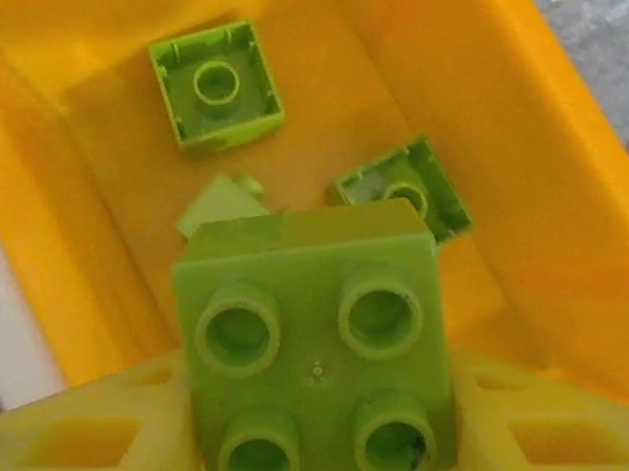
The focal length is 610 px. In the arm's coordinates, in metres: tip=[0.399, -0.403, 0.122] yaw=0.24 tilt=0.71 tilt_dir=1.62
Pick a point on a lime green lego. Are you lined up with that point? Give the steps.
Lime green lego: pixel (317, 348)
Going straight down, the gripper lands at: (326, 384)
Gap right in the image ≈ -0.004 m
Gap up in the image ≈ 0.006 m
Image right, in the arm's axes = (cos(yaw), sin(yaw)) = (cos(0.24), sin(0.24)) = (0.971, 0.238)
Image up, in the arm's axes = (-sin(yaw), cos(yaw)) = (-0.238, 0.971)
Move = gap right · image right + gap up · image up = -0.004 · (0.971, 0.238) + 0.006 · (-0.238, 0.971) = (-0.005, 0.005) m
Target = tip + move = (0.399, -0.403) + (-0.005, 0.005) = (0.394, -0.398) m
Distance to move = √((-0.005)² + 0.005²) = 0.007 m
Lined up (within 0.02 m)? 0.007 < 0.02, so yes
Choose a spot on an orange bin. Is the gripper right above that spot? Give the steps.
Orange bin: pixel (543, 142)
Going straight down, the gripper lands at: (326, 384)
Gap right in the image ≈ 0.056 m
Gap up in the image ≈ 0.048 m
Image right, in the arm's axes = (cos(yaw), sin(yaw)) = (cos(0.24), sin(0.24)) = (0.971, 0.238)
Image up, in the arm's axes = (-sin(yaw), cos(yaw)) = (-0.238, 0.971)
Move = gap right · image right + gap up · image up = 0.056 · (0.971, 0.238) + 0.048 · (-0.238, 0.971) = (0.043, 0.060) m
Target = tip + move = (0.399, -0.403) + (0.043, 0.060) = (0.442, -0.343) m
Distance to move = √(0.043² + 0.060²) = 0.074 m
Lined up (within 0.02 m)? 0.074 ≥ 0.02, so no
